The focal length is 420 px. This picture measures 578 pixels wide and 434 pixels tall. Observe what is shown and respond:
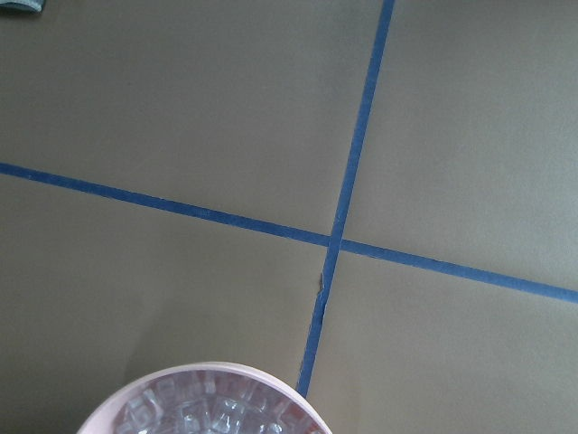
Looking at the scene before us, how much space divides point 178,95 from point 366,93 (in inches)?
6.85

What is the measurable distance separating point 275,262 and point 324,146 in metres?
0.11

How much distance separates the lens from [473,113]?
14.84 inches

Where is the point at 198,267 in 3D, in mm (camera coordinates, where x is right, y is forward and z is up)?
(-83, 376, -46)

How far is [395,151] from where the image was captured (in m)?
0.38

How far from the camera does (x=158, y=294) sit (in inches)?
14.79

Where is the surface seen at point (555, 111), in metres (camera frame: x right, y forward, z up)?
(0.239, 0.374, 0.093)

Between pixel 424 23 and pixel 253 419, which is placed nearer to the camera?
pixel 253 419

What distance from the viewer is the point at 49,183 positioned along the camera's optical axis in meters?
0.39

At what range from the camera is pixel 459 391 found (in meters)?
0.36

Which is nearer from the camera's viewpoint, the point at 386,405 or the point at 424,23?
the point at 386,405

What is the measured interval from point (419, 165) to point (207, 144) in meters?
0.19

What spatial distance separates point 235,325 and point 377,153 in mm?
200

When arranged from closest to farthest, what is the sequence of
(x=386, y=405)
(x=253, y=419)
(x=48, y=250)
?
(x=253, y=419)
(x=386, y=405)
(x=48, y=250)

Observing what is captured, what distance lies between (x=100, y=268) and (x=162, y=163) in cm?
11.0

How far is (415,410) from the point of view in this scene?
1.177ft

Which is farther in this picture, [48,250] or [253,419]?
[48,250]

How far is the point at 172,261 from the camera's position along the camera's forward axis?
37.8 centimetres

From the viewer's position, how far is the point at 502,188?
1.216 ft

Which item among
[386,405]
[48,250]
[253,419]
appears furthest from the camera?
[48,250]

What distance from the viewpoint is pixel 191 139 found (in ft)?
1.27

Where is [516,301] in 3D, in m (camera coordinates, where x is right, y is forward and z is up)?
(0.197, 0.363, -0.075)

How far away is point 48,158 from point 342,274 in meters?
0.29
